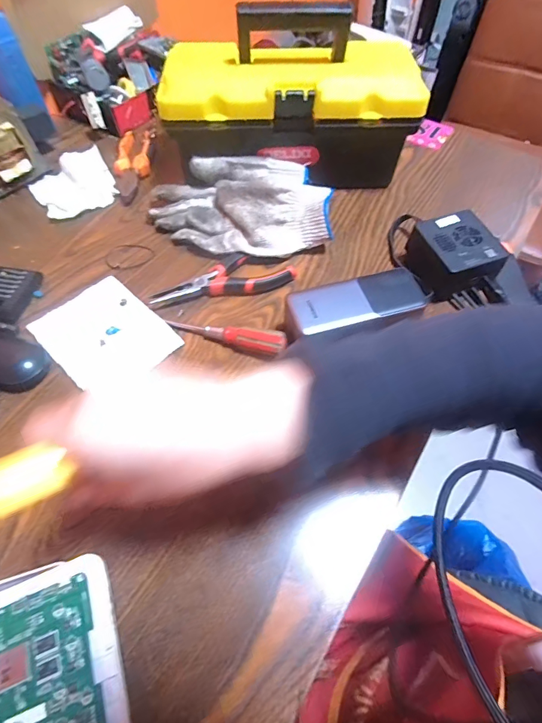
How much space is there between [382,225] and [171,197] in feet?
0.861

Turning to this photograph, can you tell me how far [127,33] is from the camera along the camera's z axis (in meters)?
0.557

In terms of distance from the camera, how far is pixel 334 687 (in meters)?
0.356

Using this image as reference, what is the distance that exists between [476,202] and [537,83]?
0.755m

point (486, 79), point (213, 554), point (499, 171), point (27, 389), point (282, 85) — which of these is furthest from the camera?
point (486, 79)

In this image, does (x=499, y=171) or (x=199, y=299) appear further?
(x=499, y=171)

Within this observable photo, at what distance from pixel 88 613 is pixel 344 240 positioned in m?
0.433

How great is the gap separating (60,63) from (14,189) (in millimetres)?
201

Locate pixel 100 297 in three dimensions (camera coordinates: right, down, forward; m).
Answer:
(-0.183, -0.068, 0.417)

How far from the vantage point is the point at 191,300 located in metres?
0.417

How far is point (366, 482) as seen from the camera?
13.17 inches

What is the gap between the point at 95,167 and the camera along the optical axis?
50.5 centimetres

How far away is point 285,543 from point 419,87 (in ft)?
1.579

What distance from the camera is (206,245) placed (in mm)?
439

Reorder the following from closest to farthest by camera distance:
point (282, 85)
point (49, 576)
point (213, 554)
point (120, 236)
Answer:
point (49, 576) < point (213, 554) < point (282, 85) < point (120, 236)

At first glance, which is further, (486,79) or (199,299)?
(486,79)

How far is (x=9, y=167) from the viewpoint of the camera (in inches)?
18.68

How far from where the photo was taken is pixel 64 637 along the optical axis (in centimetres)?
24.5

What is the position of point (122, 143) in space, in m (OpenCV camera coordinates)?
(-0.201, -0.294, 0.526)

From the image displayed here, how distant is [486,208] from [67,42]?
0.612 meters

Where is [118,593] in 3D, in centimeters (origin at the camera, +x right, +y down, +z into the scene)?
(-11.2, 17.1, 28.7)

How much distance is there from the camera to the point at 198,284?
0.413 meters

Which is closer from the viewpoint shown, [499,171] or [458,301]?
[458,301]
